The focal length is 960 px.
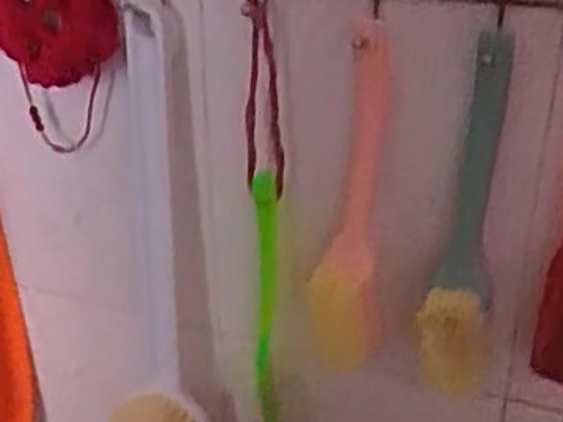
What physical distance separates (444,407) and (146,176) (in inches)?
9.45

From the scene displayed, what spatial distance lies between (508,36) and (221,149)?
0.190m

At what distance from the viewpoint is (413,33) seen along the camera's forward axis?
1.631 feet

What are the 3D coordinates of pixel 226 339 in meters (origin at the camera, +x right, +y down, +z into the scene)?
(-0.038, 0.089, 0.663)

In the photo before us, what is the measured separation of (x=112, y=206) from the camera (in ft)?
2.075

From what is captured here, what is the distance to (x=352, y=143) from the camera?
0.549 metres

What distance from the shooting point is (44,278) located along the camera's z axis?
2.264 feet

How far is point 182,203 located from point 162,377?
0.159 meters

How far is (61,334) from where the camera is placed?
71.5 cm

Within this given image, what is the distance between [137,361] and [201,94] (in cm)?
23.8

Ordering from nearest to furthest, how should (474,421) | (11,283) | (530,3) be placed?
1. (530,3)
2. (474,421)
3. (11,283)

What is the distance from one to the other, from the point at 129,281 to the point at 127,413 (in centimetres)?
9.5

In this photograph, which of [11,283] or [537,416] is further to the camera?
[11,283]

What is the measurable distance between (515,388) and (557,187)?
0.144 m

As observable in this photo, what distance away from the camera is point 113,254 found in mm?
657

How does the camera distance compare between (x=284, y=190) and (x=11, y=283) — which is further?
(x=11, y=283)

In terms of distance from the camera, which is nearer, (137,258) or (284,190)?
(284,190)

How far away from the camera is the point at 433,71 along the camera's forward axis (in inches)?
19.73

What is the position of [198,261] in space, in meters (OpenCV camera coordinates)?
(-0.055, 0.033, 0.634)

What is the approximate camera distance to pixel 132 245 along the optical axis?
2.120 ft

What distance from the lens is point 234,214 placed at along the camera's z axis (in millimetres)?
601

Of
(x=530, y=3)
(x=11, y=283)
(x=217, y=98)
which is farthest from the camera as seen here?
(x=11, y=283)

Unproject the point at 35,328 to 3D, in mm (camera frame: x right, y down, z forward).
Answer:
(-186, 89, 721)
